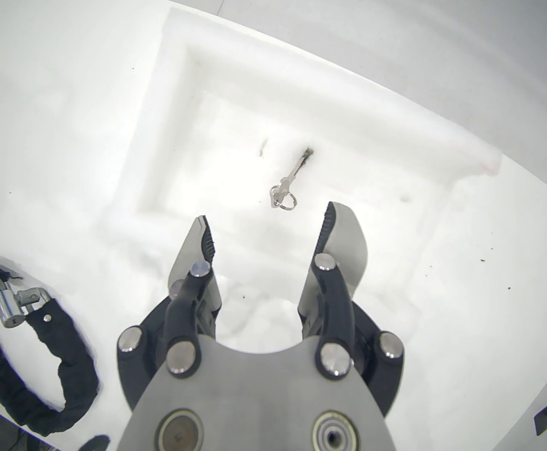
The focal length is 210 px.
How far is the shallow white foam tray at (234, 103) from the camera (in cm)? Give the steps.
Actual size ≈ 25.2 cm
Opposite edges: (139, 119), (435, 226)
Size in the image = sqrt((435 - 139)^2 + (226 - 119)^2) = 315 px
Distance = focal length * actual size / size in the image = 210 * 25.2 / 315 = 16.8 cm
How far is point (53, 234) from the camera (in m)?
0.201
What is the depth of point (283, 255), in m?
0.183
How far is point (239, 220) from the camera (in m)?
0.178
